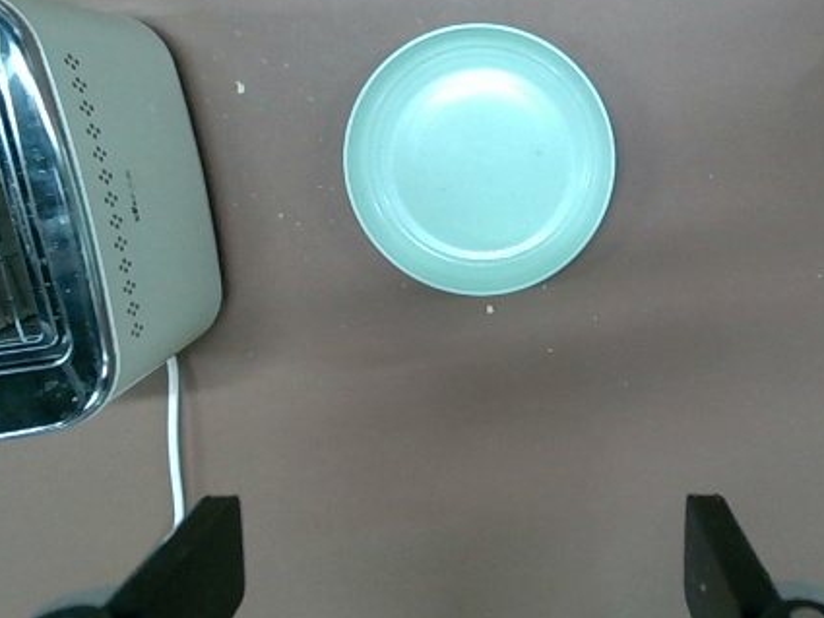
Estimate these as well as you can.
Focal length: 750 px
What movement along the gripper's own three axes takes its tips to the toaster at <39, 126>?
238 mm left, 94 mm up, 234 mm forward
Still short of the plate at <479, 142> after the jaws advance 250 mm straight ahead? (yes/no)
yes
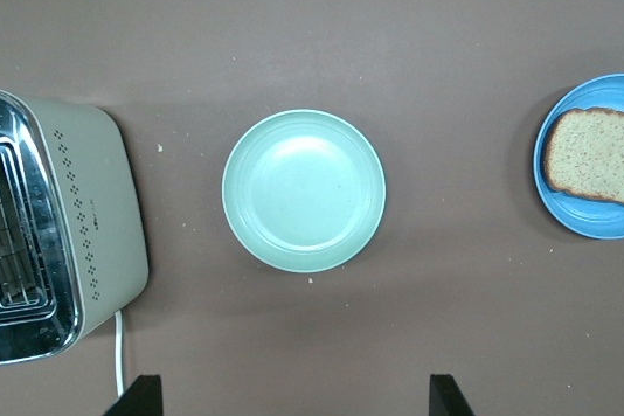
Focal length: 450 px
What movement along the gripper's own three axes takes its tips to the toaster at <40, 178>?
239 mm left, 72 mm up, 233 mm forward
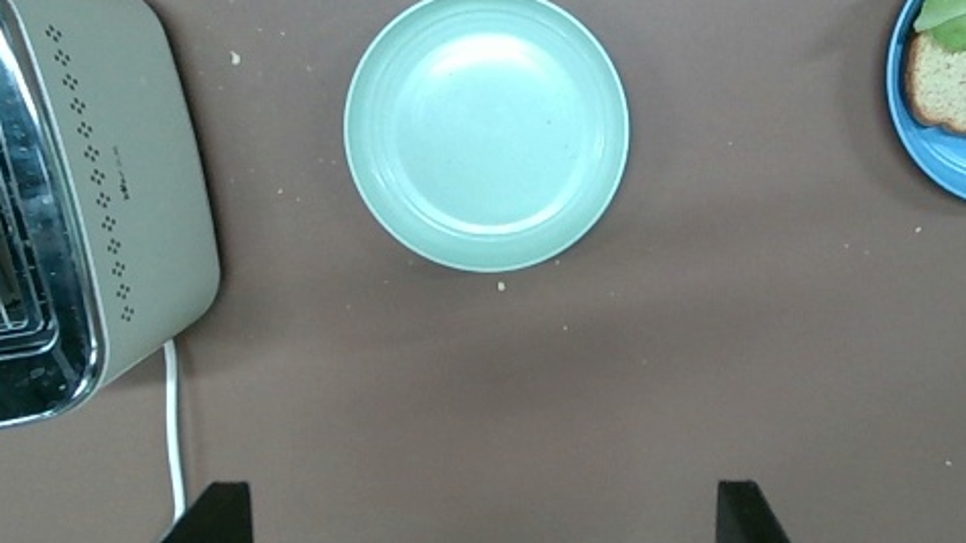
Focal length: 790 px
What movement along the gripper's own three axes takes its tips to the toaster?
242 mm left, 79 mm up, 236 mm forward
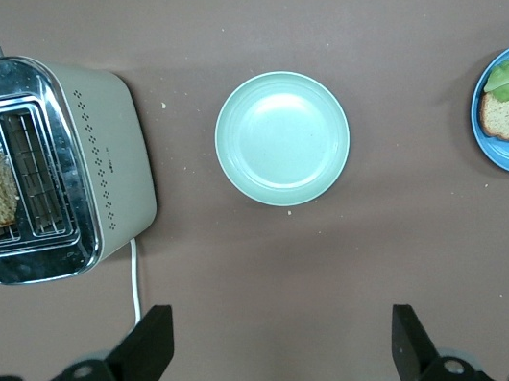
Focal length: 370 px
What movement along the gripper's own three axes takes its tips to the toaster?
243 mm left, 74 mm up, 237 mm forward
